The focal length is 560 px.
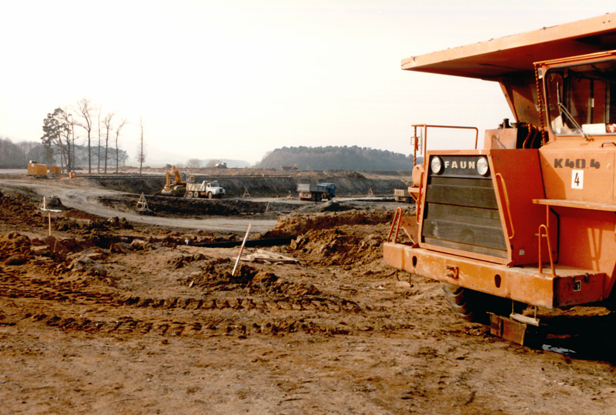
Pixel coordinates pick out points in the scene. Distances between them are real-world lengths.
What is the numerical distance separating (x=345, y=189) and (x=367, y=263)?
59371 millimetres

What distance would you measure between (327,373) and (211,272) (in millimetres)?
5763

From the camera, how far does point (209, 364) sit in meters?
6.11

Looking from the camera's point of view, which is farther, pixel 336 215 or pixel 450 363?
pixel 336 215

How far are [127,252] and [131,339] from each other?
27.1 feet

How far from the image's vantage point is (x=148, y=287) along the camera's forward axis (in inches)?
417

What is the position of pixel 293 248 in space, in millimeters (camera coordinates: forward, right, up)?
(16797, -430, -1232)

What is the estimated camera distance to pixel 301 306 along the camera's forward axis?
9195 mm

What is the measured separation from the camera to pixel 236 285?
10562 mm

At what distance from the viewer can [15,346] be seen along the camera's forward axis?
6406 mm

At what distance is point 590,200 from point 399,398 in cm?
293

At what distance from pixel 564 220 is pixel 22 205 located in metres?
27.3

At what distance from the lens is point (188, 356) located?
642 cm

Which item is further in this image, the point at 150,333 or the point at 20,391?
the point at 150,333

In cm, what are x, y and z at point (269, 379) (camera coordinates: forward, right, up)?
(565, -39, -175)

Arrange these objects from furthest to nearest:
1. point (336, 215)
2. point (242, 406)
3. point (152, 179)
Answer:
point (152, 179) → point (336, 215) → point (242, 406)

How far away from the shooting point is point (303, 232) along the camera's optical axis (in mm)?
21438

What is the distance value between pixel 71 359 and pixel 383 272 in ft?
26.2

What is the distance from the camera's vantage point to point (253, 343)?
23.3ft

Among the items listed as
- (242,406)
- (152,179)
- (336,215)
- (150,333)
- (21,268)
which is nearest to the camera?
(242,406)

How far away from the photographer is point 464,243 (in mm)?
6809

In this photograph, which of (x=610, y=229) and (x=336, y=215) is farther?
(x=336, y=215)

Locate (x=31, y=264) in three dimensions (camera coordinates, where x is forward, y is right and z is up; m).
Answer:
(12.09, -6.02, -1.24)
